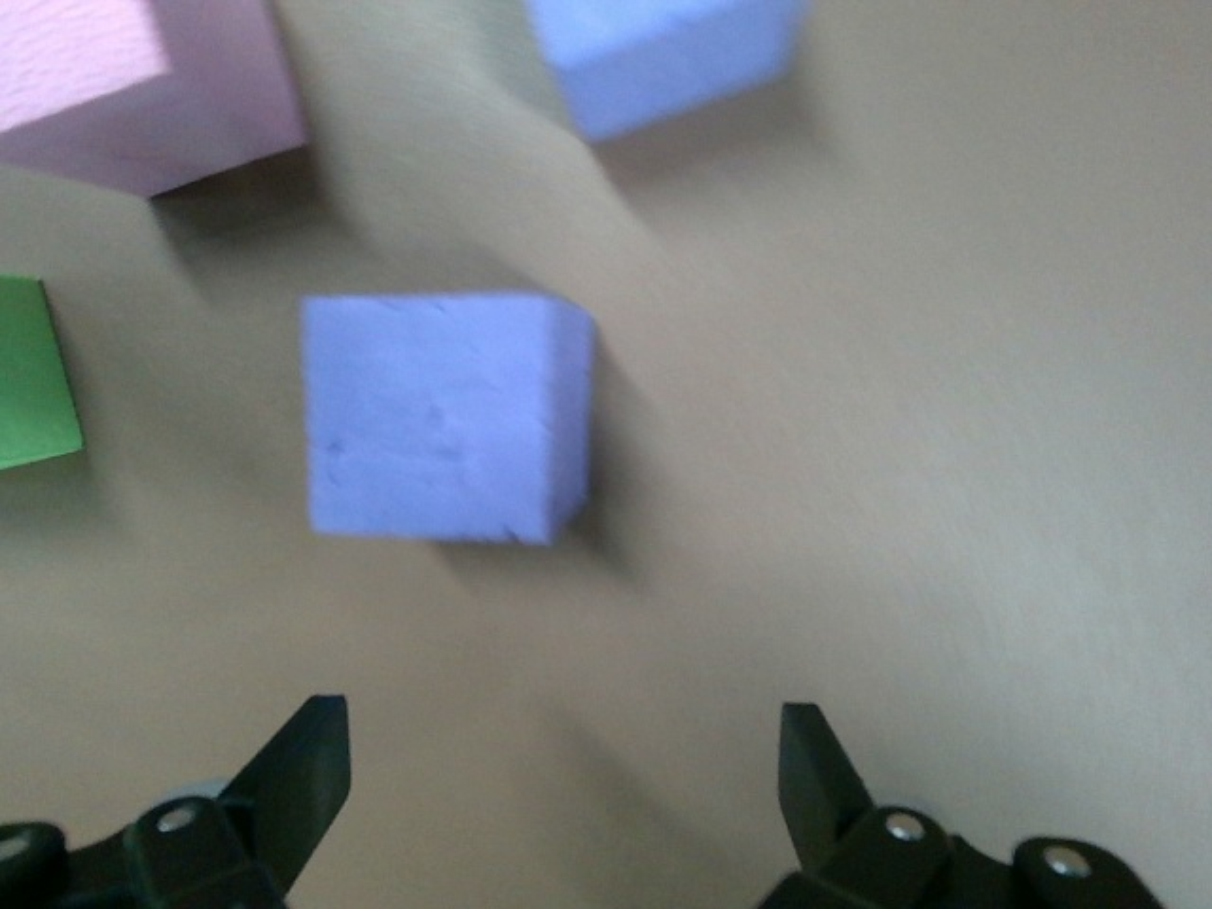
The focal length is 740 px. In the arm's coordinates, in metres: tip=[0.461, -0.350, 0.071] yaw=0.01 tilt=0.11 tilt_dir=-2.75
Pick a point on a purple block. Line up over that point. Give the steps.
Purple block: at (445, 417)
Spot straight below the gripper: (604, 621)
Error right in the picture ≈ -0.029 m
Error up in the picture ≈ 0.071 m
Picture right, in the arm's axes = (cos(yaw), sin(yaw)) = (cos(0.01), sin(0.01)) = (1.000, 0.010)
Picture up, in the arm's axes = (-sin(yaw), cos(yaw)) = (-0.010, 1.000)
Move = error right × picture right + error up × picture up = -0.029 × (1.000, 0.010) + 0.071 × (-0.010, 1.000) = (-0.030, 0.071) m
Goal = tip + move = (0.461, -0.350) + (-0.030, 0.071) = (0.431, -0.279) m
Distance to move = √((-0.030)² + 0.071²) = 0.077 m
Lined up before moving (within 0.02 m)? 0.077 ≥ 0.02, so no
